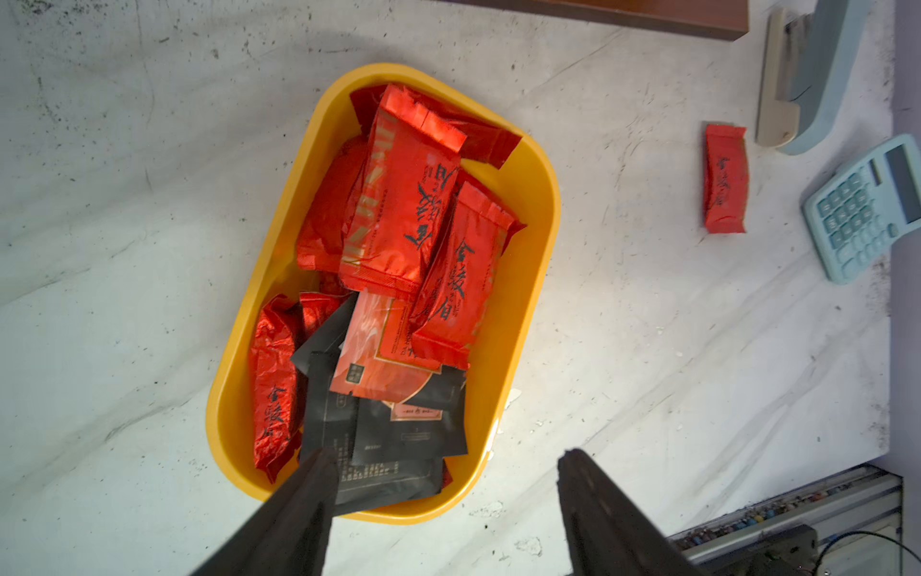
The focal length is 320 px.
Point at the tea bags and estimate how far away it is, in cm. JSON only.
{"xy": [413, 210], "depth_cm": 18.7}
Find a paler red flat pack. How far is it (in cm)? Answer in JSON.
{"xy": [380, 349], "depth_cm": 18.9}
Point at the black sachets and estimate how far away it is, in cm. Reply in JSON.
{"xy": [399, 438], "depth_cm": 19.6}
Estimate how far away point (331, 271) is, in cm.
20.4
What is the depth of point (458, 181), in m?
0.21
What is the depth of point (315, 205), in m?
0.20
